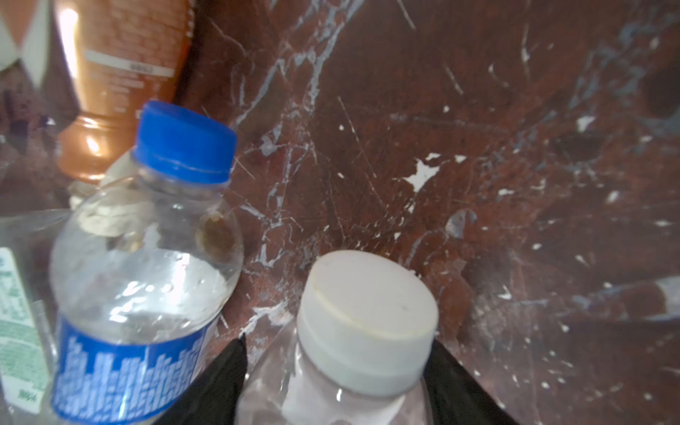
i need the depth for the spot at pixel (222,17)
4.3 inches.
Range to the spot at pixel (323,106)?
4.0 inches.
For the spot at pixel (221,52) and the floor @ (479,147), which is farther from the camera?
The spot at pixel (221,52).
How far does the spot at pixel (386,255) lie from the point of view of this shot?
4.1 inches.
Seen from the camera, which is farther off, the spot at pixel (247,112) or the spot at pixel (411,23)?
The spot at pixel (247,112).
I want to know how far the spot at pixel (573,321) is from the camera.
3.5 inches.
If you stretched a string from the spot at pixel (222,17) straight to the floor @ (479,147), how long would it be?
4.8 inches.
